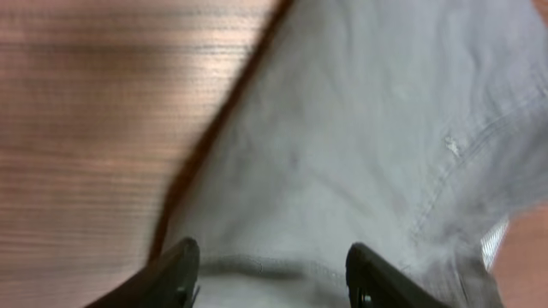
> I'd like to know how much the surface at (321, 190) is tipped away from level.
about 3 deg
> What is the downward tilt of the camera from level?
about 65 deg
